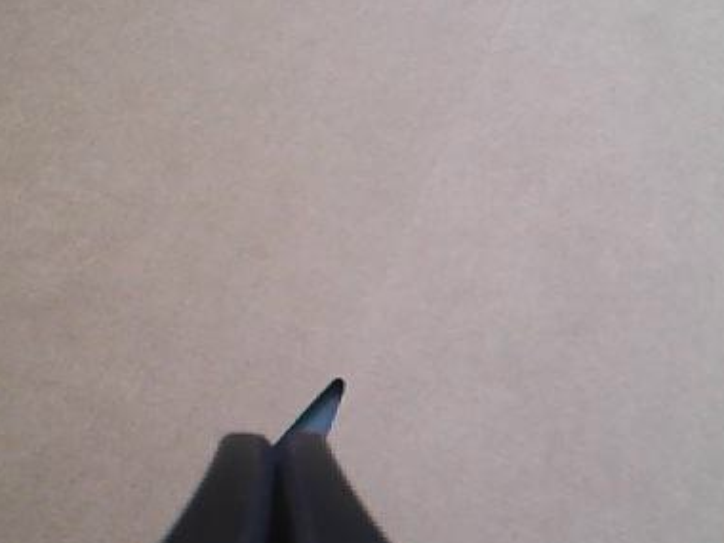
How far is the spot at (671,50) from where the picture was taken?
Approximately 0.288 m
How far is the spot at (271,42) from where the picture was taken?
Approximately 0.281 m
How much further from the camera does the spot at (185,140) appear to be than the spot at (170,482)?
Approximately 0.040 m
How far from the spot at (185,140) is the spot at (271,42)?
Approximately 0.042 m
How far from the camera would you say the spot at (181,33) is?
Approximately 0.280 m
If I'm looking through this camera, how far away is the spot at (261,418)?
Approximately 0.233 m
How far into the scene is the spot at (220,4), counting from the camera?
Approximately 0.285 m
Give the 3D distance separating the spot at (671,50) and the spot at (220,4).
Approximately 0.134 m
